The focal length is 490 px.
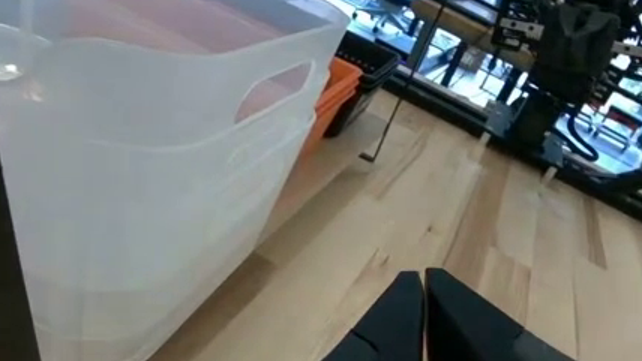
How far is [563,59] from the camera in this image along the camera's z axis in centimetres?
50.5

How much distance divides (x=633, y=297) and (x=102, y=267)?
0.50 m

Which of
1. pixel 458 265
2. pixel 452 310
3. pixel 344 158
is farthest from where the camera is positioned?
pixel 344 158

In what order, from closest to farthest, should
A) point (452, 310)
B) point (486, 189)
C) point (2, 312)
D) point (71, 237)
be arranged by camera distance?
point (452, 310) → point (2, 312) → point (71, 237) → point (486, 189)

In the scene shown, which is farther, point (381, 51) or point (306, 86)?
point (381, 51)

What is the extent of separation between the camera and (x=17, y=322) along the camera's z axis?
0.384 ft

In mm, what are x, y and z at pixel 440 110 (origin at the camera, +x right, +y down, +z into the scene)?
(184, -108, 737)

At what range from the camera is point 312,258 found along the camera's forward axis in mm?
351

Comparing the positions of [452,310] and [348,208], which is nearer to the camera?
[452,310]

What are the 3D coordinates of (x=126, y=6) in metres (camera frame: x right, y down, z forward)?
(-0.103, -0.093, 0.278)

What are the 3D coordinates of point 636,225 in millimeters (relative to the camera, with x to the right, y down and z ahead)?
(446, 63, 637)

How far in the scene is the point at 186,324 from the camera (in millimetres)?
267

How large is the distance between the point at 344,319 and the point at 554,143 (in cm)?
53.9

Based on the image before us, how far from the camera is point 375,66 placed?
0.46m

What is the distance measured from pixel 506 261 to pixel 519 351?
404 millimetres

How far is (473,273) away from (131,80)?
345 mm

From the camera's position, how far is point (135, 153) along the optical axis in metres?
0.13

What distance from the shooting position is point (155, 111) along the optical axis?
0.416ft

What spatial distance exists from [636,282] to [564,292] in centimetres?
13.8

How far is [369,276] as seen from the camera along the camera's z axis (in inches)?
13.89

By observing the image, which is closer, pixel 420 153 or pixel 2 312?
pixel 2 312

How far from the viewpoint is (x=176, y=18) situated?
0.27 m

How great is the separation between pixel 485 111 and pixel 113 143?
70.7 centimetres
